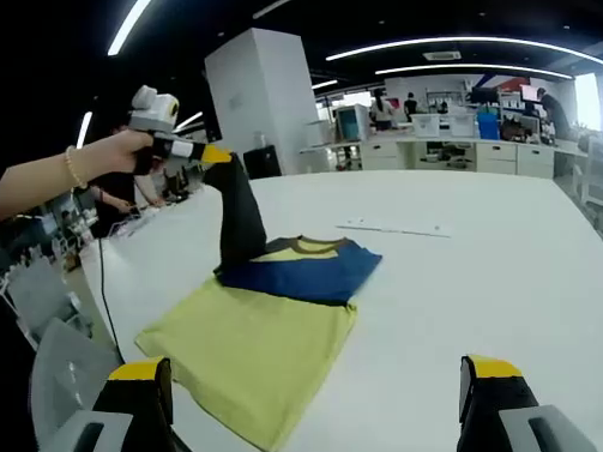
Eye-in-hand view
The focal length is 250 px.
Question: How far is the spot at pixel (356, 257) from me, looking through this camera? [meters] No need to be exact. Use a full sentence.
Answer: The camera sees the spot at pixel (356, 257) at a depth of 0.49 m.

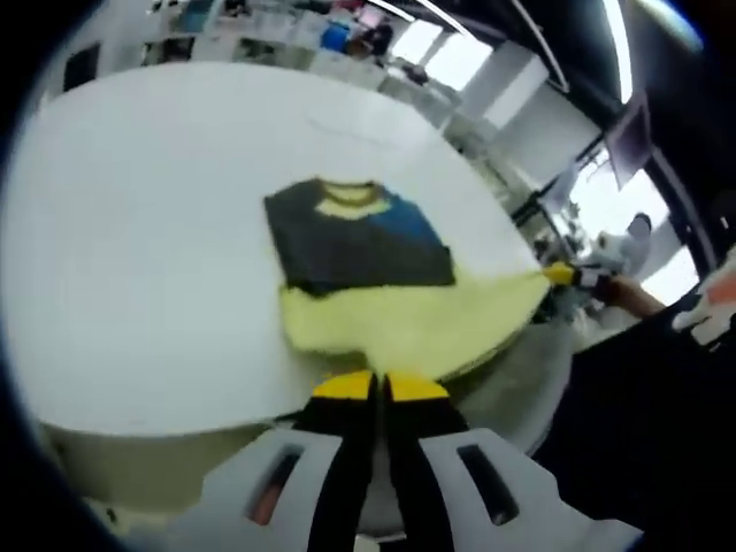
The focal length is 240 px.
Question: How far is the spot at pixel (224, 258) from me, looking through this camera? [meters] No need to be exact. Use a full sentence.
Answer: The camera sees the spot at pixel (224, 258) at a depth of 0.26 m.

